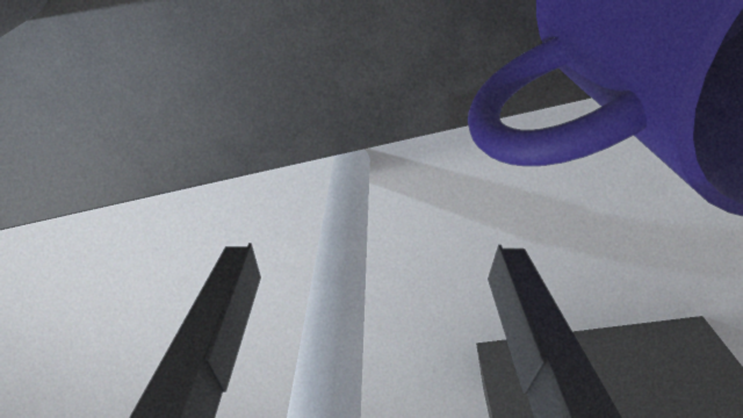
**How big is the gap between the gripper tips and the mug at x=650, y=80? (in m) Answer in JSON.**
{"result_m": 0.082}

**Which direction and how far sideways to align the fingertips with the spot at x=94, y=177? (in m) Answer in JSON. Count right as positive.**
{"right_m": -0.141}

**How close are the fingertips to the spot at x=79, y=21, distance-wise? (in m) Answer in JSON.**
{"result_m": 0.144}

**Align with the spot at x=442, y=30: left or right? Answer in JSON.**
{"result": "right"}

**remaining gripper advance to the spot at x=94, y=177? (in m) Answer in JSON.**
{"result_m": 0.075}

